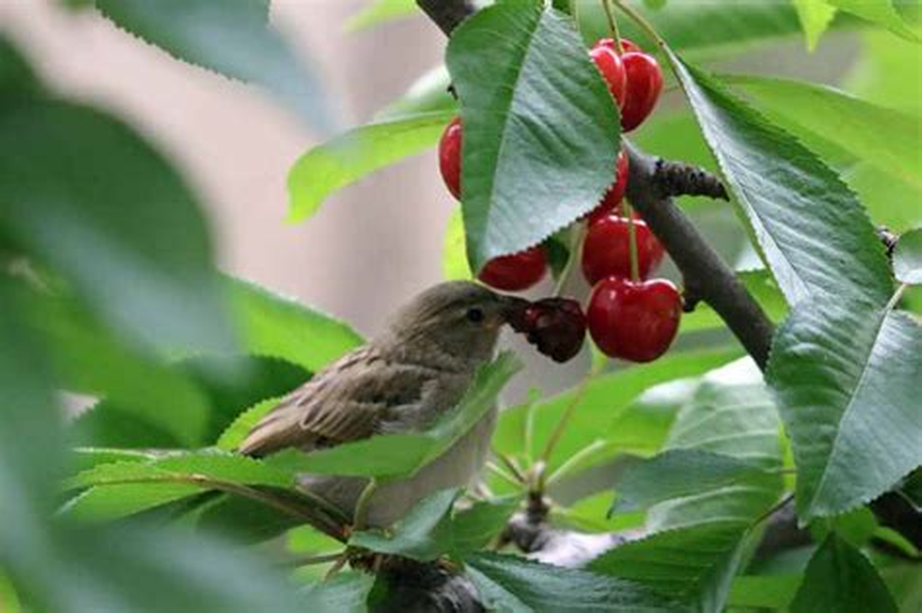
**I need to know: is the cherry cluster over 0.36 m from the camera? Write 1 for yes and 0 for no.**
1

**I need to know: is the red cherry near (x=635, y=318) over 1 m from the camera? Write 1 for yes and 0 for no.**
0

**I need to know: is the green leaf near (x=790, y=201) over 0.29 m from the camera? Write 1 for yes and 0 for no.**
1

**I need to know: is the small brown bird over 2 m from the camera? Write 1 for yes and 0 for no.**
0

**I need to know: is pixel (x=790, y=374) over 0.9 m from the camera? Write 1 for yes and 0 for no.**
0

**I need to know: is pixel (x=913, y=380) over 0.26 m from the camera? Write 1 for yes and 0 for no.**
1

**Estimate the distance between the camera and pixel (x=35, y=425).**
Approximately 0.350 m.

